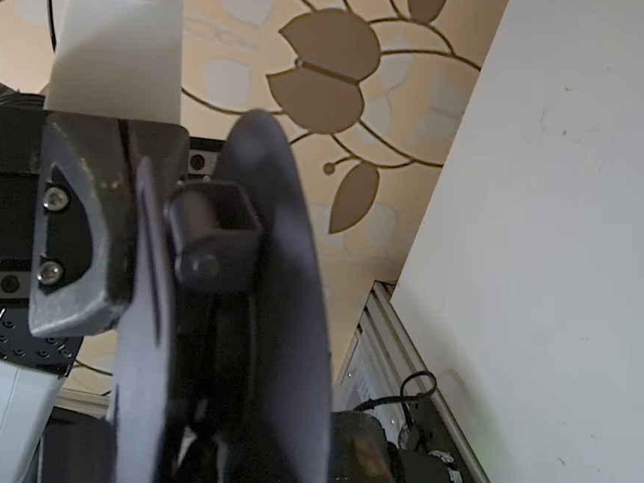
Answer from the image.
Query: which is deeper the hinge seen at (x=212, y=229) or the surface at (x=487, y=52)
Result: The more distant is the surface at (x=487, y=52).
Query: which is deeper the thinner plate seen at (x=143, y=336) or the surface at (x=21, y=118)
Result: The more distant is the surface at (x=21, y=118).
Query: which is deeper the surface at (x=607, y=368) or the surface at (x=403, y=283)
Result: The more distant is the surface at (x=403, y=283).
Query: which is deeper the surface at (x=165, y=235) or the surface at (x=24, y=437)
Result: The more distant is the surface at (x=24, y=437).
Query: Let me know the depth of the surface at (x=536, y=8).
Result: The depth is 53.6 cm.
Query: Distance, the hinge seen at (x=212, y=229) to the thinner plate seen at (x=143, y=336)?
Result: 2.7 cm or so.
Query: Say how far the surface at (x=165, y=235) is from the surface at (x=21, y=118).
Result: ~10.2 cm
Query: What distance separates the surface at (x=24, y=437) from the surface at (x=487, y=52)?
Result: I'd say 65.1 cm.
